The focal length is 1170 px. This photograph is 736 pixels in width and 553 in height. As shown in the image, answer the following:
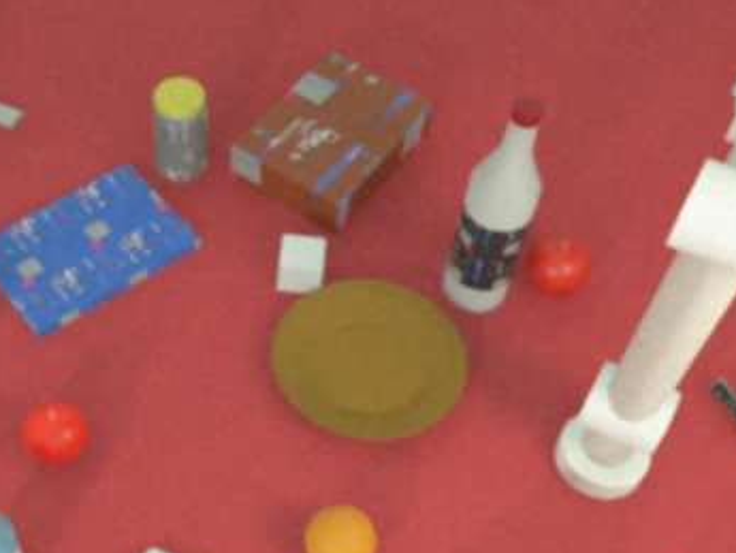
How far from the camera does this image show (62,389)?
4.329ft

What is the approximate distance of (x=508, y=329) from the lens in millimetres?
1443

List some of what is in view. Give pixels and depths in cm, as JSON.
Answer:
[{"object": "plate", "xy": [370, 359], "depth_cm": 138.9}]

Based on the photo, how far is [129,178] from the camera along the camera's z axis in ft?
4.961

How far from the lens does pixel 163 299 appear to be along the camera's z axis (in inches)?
55.67

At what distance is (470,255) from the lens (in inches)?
54.44

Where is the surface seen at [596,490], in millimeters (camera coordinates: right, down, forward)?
(241, 229, 1300)

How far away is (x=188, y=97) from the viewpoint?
57.12 inches

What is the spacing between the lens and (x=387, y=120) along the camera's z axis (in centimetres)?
155.5

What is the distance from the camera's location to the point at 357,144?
152.4cm
